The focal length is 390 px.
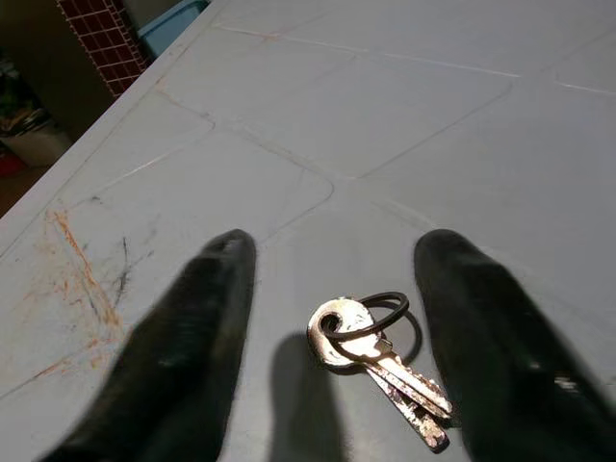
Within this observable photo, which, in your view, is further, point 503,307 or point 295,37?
point 295,37

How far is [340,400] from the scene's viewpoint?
107mm

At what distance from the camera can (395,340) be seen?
0.116 metres

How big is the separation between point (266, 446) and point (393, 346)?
4.5 cm

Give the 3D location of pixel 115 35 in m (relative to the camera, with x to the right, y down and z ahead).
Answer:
(-0.553, -0.555, 1.106)

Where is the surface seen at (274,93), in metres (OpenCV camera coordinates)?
(-0.022, -0.090, 0.259)

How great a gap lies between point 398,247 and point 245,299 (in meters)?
0.067

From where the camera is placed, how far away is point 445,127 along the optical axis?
0.613 ft

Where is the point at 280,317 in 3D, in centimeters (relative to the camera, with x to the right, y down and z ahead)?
(-0.9, 3.0, 13.1)

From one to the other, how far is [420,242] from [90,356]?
4.78 inches

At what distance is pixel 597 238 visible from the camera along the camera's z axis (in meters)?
0.124

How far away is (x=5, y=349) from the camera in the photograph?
151mm

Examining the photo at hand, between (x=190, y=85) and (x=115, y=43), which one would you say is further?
(x=115, y=43)

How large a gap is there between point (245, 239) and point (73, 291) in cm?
10.8

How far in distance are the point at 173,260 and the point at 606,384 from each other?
149mm

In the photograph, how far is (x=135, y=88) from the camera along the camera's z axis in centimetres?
33.1

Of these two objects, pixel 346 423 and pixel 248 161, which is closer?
pixel 346 423

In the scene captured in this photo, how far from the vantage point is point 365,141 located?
0.635 ft

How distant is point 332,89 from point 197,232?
0.131 metres

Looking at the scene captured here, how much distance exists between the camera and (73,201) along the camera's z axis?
0.219 meters

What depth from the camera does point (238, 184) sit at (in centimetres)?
19.4

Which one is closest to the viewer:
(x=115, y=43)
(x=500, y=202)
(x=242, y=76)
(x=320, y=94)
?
(x=500, y=202)

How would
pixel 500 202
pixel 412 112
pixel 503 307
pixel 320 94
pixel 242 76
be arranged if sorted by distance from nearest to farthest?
pixel 503 307 → pixel 500 202 → pixel 412 112 → pixel 320 94 → pixel 242 76
